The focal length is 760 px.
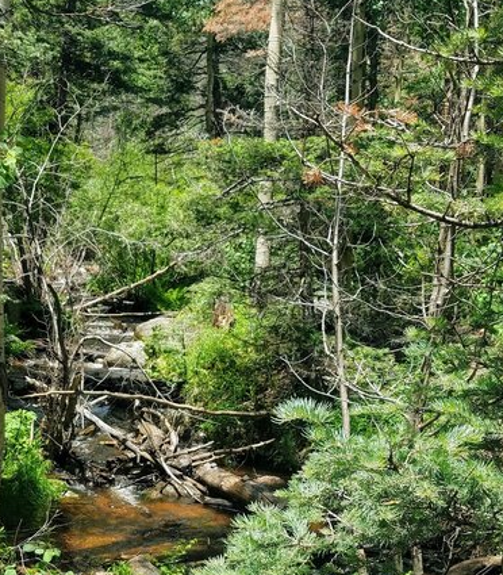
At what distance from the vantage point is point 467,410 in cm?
257

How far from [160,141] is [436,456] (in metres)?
20.6

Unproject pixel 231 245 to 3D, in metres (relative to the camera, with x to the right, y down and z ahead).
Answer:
(-0.34, -0.71, 12.99)

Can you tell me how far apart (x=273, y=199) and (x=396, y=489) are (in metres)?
7.56

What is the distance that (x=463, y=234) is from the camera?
4278mm

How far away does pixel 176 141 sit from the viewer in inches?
929

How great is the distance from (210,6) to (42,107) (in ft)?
38.9

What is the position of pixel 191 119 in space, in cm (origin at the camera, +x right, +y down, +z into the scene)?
(-200, -552, 2521)

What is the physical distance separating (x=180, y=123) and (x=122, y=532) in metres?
19.5

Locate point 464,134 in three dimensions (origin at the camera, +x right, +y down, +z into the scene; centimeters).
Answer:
(99, -71, 364)

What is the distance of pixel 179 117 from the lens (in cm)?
2526

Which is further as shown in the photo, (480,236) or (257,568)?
(480,236)

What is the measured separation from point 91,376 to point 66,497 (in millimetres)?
2516

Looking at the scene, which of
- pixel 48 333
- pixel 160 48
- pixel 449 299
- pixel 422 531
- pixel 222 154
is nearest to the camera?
pixel 422 531

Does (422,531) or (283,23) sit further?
(283,23)

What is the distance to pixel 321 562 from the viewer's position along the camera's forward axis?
6.64m

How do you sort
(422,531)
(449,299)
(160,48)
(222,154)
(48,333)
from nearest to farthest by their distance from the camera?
(422,531)
(449,299)
(48,333)
(222,154)
(160,48)

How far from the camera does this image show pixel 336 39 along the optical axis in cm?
935

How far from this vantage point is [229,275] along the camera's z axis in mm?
10959

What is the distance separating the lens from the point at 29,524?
6.73 meters

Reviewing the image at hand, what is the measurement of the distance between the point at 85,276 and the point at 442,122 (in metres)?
6.56

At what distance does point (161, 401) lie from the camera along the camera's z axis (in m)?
7.48

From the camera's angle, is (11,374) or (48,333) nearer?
(48,333)
